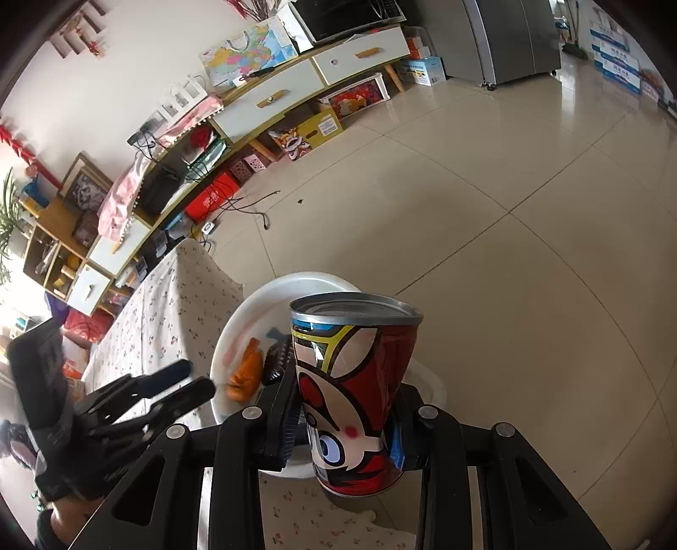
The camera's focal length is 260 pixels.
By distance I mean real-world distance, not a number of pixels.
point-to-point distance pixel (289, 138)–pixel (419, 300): 86.4 centimetres
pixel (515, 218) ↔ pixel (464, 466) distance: 63.8 centimetres
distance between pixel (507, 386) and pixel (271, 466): 46.0 centimetres
